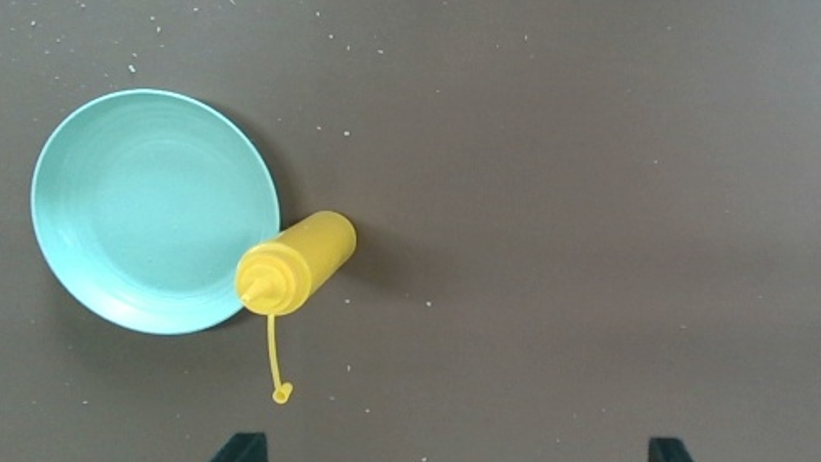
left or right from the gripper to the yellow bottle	Left
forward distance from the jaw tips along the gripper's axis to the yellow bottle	9.5 inches
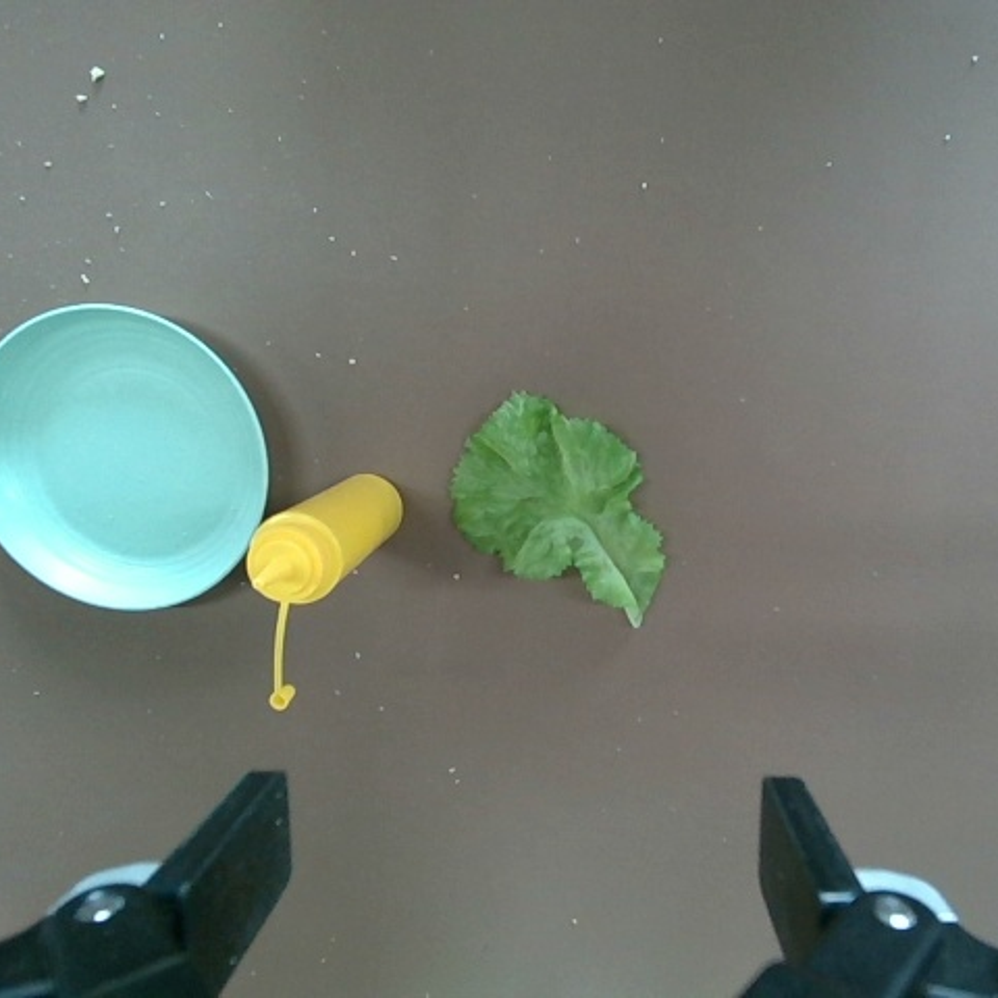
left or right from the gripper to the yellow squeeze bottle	Left
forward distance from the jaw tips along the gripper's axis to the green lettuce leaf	14.6 inches
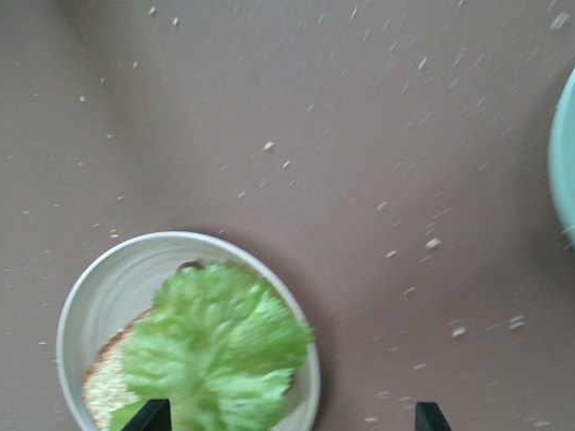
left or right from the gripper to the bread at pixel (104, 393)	Left
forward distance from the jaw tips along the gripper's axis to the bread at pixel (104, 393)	5.6 inches
